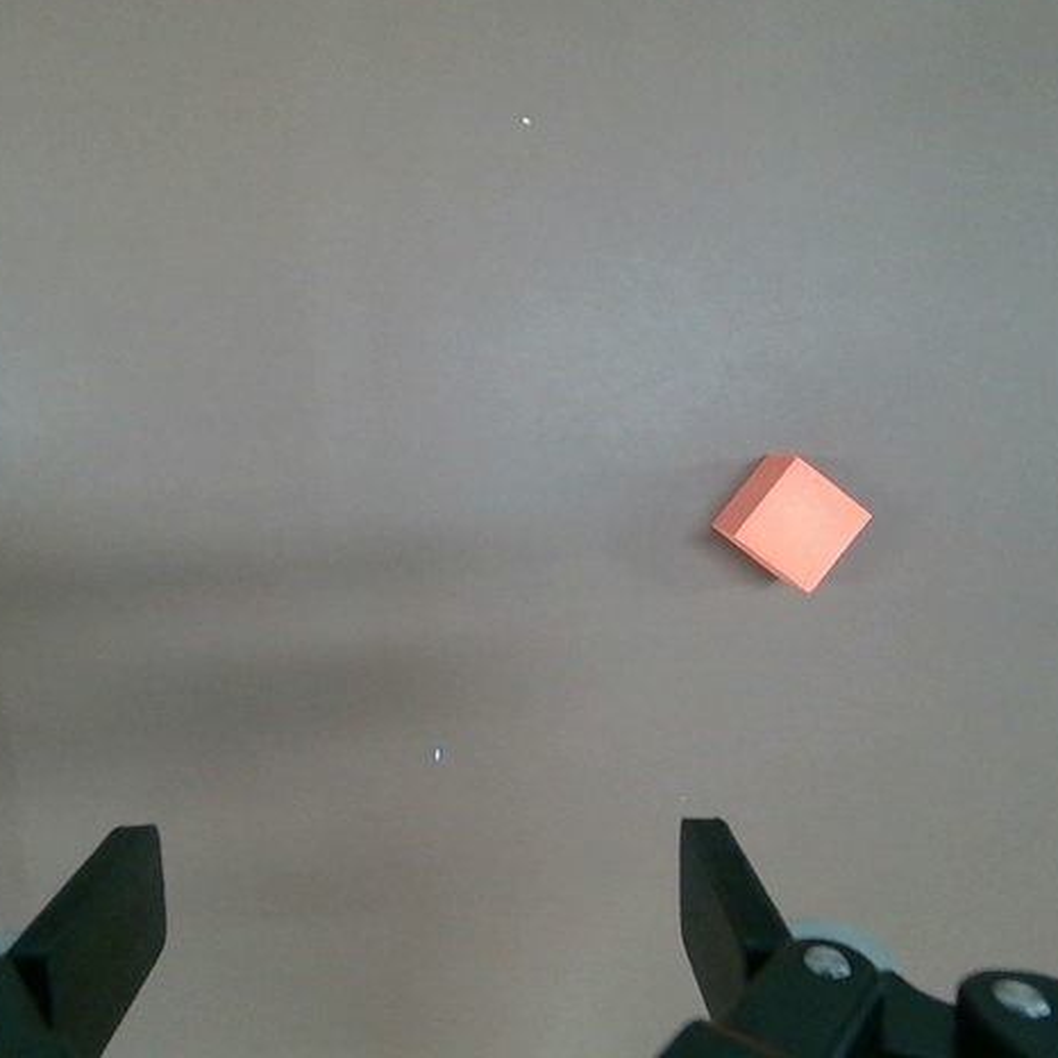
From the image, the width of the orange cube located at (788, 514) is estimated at 0.073 metres.
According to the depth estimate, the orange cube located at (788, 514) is 0.528 metres from the camera.
